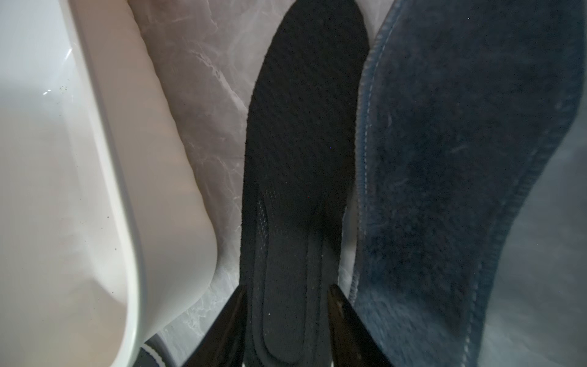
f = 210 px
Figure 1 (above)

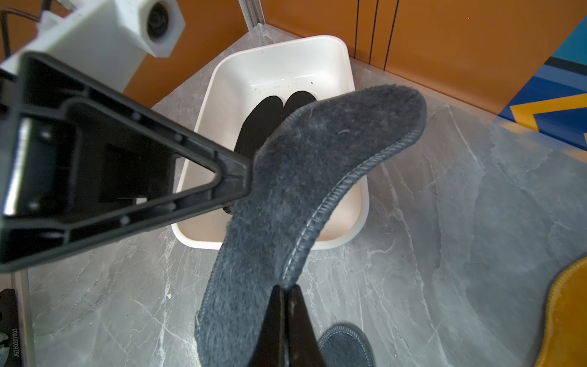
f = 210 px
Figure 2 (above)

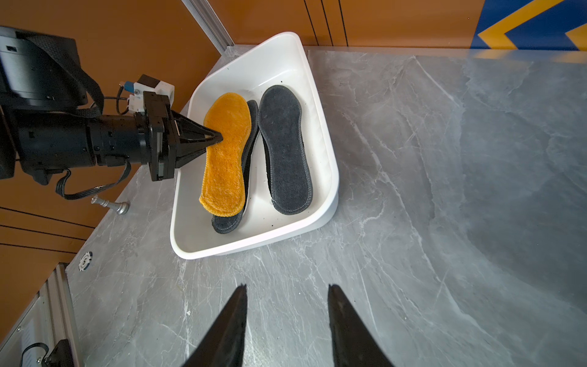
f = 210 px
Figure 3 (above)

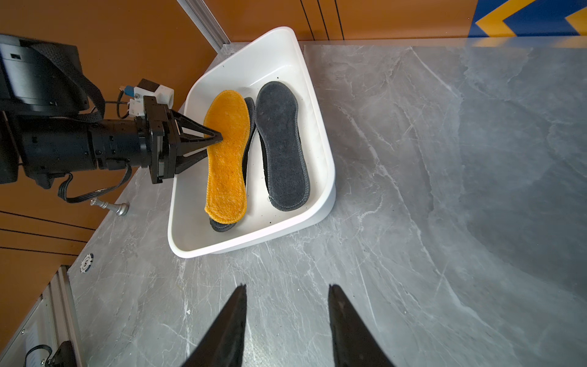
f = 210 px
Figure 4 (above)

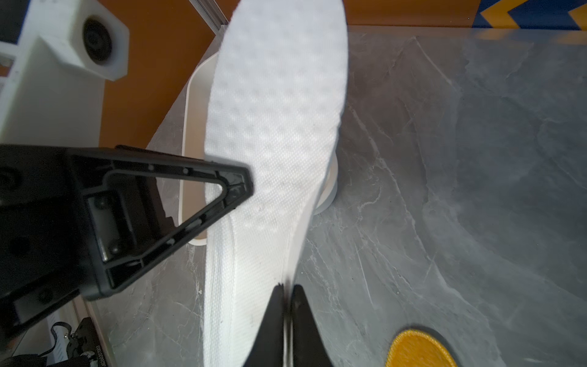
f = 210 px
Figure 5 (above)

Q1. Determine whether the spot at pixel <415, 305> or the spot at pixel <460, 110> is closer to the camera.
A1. The spot at pixel <415, 305>

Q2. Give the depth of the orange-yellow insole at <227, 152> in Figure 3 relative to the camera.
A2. Approximately 325 millimeters

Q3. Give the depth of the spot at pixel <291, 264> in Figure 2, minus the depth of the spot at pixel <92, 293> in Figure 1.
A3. -138 millimeters

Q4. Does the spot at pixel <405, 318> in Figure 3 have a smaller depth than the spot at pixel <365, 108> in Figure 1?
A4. No

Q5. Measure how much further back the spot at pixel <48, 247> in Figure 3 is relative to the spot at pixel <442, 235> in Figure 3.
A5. Approximately 282 millimeters

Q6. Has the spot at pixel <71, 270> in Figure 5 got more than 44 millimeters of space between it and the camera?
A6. Yes

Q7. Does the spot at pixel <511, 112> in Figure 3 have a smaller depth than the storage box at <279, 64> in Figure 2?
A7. Yes

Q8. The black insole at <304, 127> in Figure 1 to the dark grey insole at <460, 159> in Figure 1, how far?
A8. Approximately 81 millimeters

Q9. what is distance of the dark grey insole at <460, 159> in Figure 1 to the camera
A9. Approximately 96 millimeters

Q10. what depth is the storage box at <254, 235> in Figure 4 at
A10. Approximately 231 millimeters

